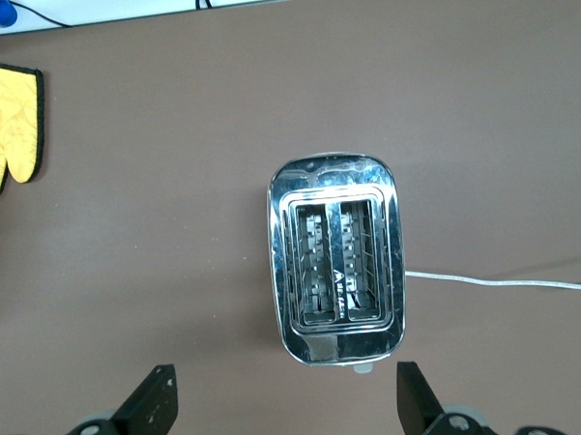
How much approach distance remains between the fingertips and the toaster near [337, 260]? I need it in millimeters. 273 mm along the approach axis.
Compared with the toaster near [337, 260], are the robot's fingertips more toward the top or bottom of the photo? The robot's fingertips are closer to the bottom edge than the toaster near [337, 260].
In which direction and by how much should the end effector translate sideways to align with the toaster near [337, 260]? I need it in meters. 0.04 m to the right, roughly.
